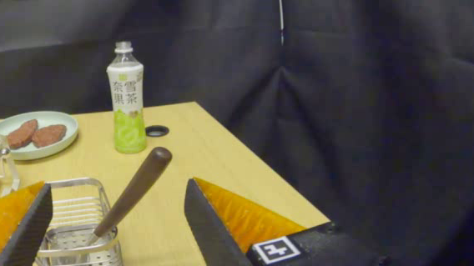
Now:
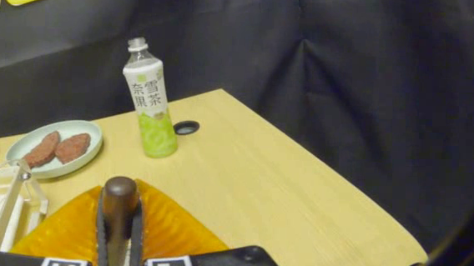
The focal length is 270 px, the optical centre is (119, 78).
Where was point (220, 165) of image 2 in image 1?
[182, 166]
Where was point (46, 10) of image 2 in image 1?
[43, 5]
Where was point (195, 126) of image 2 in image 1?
[165, 130]
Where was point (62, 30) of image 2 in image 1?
[54, 27]
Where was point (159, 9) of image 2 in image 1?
[149, 20]
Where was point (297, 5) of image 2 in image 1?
[280, 34]
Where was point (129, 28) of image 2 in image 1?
[118, 34]
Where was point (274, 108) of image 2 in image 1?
[244, 127]
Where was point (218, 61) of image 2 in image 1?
[196, 76]
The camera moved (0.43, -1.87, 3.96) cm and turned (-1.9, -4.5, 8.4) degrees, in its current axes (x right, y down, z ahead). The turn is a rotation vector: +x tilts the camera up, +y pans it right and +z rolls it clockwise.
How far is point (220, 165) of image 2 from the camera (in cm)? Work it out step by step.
Same point in image 1: (182, 166)
Lens distortion: too large to triangulate
Estimated depth ≈ 35.8 cm
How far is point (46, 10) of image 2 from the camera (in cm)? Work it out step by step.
Same point in image 1: (43, 5)
Lens distortion: too large to triangulate
Estimated depth ≈ 65.8 cm
